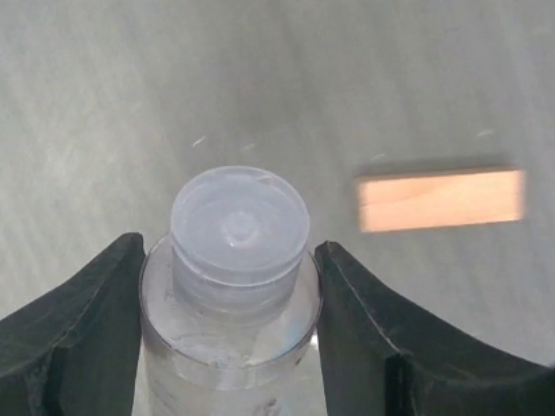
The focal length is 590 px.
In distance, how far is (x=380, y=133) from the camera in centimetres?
27.9

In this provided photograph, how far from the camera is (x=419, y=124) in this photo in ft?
0.92

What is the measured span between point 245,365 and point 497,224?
0.21 m

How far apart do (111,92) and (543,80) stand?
20.4 centimetres

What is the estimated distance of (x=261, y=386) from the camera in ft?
0.43

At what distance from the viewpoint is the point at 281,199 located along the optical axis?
0.397 ft

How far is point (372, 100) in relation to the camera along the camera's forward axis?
0.28 m

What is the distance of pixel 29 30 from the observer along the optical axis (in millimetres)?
250

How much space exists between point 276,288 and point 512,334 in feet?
0.77

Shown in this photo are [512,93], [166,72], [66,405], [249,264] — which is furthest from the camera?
[512,93]

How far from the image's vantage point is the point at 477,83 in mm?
279

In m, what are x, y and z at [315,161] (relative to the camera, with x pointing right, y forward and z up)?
(0.017, 0.278, 0.022)

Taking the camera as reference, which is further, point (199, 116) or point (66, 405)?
point (199, 116)

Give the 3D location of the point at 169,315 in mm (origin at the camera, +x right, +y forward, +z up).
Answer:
(-23, 125, -23)

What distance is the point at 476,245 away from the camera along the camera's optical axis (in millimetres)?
297

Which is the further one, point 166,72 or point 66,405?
point 166,72

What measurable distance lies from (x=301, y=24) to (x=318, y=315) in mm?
169

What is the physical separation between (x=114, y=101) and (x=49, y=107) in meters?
0.03

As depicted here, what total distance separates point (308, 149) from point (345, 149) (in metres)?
0.02

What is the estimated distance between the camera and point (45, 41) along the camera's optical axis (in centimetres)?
25.2

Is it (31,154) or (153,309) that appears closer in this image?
(153,309)

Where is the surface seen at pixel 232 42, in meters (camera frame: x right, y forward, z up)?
(-0.020, 0.262, 0.075)

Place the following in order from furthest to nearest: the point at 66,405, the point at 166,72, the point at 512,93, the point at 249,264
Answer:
the point at 512,93
the point at 166,72
the point at 249,264
the point at 66,405
